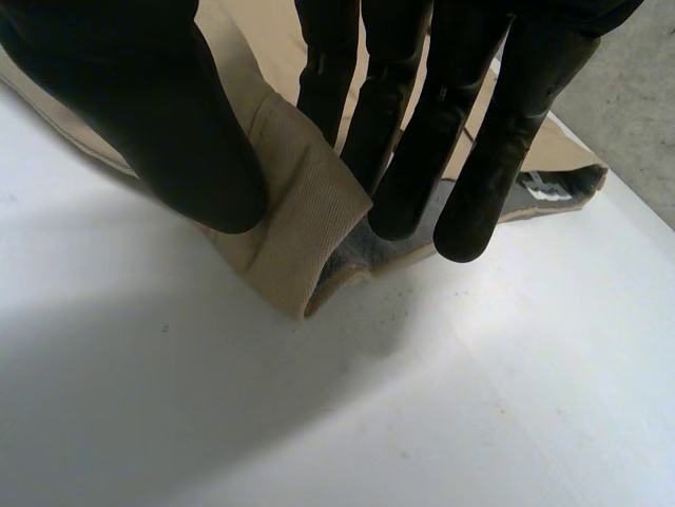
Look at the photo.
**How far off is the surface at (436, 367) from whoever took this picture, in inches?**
5.5in.

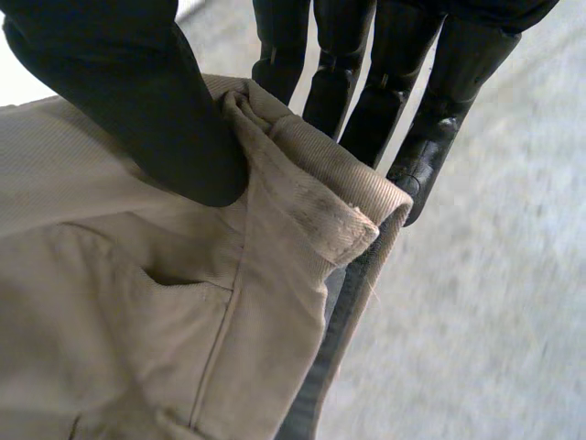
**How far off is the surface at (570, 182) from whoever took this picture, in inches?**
21.4in.

